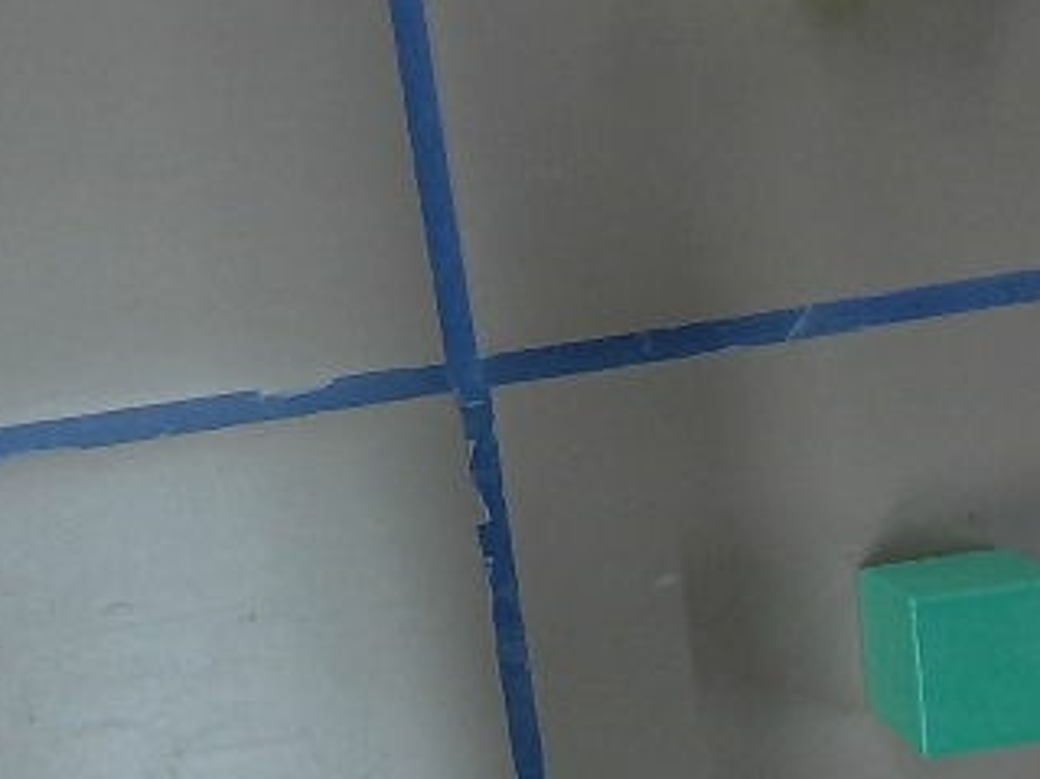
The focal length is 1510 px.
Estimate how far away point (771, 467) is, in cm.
48.0
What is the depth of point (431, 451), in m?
0.471
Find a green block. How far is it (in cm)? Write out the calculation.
Position in the image: (969, 633)
Edge pixels: (959, 557), (983, 747)
Span in the image = sqrt((983 - 959)**2 + (747 - 557)**2) = 192 px
Actual span ~ 5.9 cm
Depth = focal length * actual span / span in the image = 1510 * 5.9 / 192 = 46.4 cm
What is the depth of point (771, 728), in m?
0.496
